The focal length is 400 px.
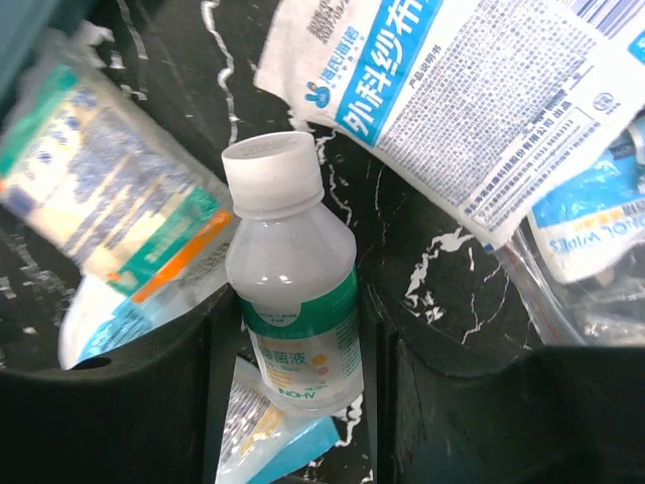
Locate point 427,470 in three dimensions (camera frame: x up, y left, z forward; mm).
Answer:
(-37, -17, 66)

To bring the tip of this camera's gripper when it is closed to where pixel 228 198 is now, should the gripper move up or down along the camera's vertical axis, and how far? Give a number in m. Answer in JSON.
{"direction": "up", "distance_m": 0.038}

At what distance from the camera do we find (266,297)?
12.3 cm

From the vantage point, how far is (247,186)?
0.116m

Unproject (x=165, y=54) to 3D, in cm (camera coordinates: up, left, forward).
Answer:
(7.8, 6.4, 16.0)

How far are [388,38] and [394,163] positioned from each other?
4.0 cm

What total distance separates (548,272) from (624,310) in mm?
41

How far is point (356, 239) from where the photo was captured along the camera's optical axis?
7.14 inches

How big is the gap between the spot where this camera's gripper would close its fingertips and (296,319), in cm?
2.5

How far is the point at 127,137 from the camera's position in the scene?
0.159 meters

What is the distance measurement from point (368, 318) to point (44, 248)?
0.680 feet

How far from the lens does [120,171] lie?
164mm

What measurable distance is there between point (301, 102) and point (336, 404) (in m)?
0.110

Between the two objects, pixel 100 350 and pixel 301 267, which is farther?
pixel 100 350

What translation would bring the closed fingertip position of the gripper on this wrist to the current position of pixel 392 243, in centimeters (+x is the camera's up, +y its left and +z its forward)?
(1.8, -3.9, 2.9)

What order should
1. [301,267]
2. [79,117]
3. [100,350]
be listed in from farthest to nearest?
[100,350], [79,117], [301,267]

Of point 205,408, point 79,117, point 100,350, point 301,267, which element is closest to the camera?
point 205,408

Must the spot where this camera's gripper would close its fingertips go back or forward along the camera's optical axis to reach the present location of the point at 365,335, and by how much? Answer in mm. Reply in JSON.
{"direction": "back", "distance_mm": 30}

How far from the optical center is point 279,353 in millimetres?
134

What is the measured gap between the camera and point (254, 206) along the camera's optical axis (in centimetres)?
11.9

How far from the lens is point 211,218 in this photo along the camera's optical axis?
176 millimetres

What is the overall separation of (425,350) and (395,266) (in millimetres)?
104

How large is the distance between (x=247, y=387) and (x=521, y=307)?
0.149m

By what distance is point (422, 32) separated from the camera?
0.390 ft

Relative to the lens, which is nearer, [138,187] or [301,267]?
[301,267]

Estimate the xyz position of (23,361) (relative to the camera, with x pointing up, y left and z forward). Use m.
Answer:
(-0.083, 0.216, 0.282)

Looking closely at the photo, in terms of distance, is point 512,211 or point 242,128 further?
point 242,128
